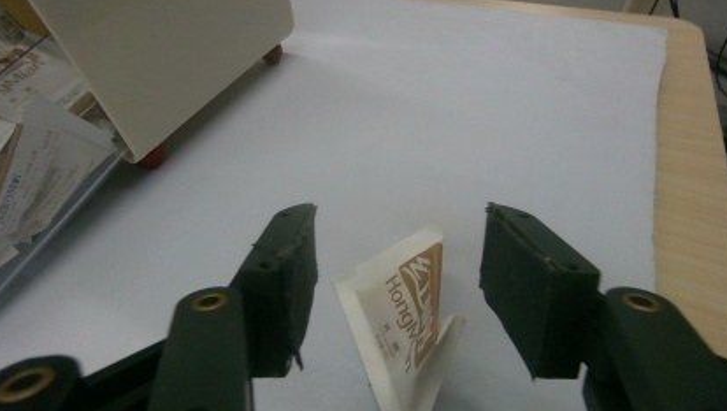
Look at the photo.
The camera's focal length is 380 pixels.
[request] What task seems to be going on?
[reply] Picking up a crumpled paper wrapper.
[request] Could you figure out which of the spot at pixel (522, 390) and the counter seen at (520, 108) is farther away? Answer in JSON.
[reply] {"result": "counter seen at (520, 108)"}
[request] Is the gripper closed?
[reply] No, its jaws are open.
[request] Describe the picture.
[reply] A dark, open gripper reaches toward a folded white and brown paper wrapper on a white-covered wooden table, with a pale box-like object and a clear container of similar papers at the upper left.
